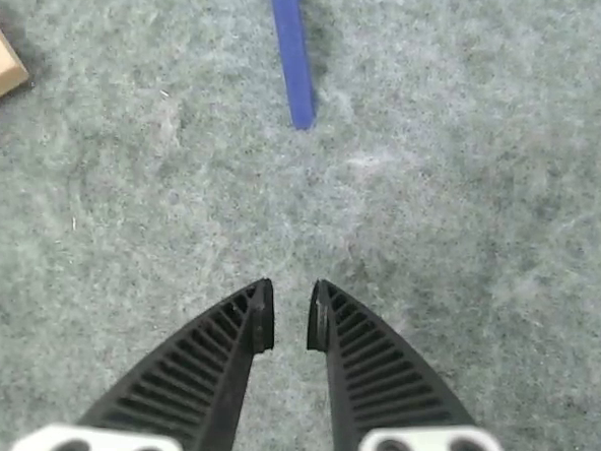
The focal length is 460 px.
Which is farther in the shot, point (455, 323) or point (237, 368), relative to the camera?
point (455, 323)

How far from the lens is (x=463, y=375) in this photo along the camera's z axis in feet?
0.535

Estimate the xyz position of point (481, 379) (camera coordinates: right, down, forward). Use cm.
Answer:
(6.4, 5.5, 16.3)

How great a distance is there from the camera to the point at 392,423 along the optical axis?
84 mm

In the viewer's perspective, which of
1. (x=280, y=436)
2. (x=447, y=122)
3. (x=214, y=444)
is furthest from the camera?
(x=447, y=122)

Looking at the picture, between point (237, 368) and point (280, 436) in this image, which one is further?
point (280, 436)

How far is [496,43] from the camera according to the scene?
7.38 inches

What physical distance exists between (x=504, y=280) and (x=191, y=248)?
0.380 feet

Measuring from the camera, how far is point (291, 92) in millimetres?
168

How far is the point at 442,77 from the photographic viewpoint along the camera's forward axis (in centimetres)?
18.3

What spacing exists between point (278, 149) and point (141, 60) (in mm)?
64

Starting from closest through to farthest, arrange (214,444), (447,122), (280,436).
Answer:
(214,444) < (280,436) < (447,122)

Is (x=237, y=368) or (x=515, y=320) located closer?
(x=237, y=368)

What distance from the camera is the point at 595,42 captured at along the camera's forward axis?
190mm

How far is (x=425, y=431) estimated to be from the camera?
0.078 metres

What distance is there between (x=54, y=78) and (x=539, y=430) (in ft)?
0.722

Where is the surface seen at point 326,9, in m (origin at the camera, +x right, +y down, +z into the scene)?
(0.011, -0.088, 0.187)

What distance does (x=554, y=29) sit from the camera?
19.0 cm

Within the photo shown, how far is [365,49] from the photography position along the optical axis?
0.184 m

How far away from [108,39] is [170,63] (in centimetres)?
2.6

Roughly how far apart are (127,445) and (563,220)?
0.549ft

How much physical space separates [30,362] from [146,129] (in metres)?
0.091

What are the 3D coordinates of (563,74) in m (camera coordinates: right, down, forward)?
(0.108, -0.062, 0.187)
